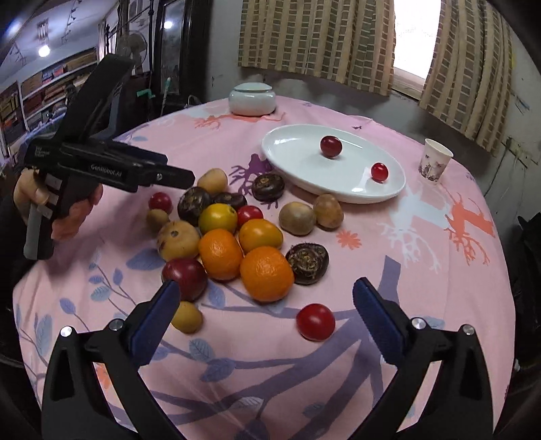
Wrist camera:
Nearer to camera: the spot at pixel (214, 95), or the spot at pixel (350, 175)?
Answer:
the spot at pixel (350, 175)
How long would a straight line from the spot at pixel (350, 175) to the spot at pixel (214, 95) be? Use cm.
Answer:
150.5 cm
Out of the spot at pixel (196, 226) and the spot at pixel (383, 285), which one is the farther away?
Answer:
the spot at pixel (196, 226)
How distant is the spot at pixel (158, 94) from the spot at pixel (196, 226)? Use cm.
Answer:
180.5 cm
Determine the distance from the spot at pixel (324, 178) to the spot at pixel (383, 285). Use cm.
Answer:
18.6 cm
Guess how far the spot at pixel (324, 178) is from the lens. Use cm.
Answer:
31.2 cm
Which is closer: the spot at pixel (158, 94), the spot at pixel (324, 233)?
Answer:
the spot at pixel (324, 233)
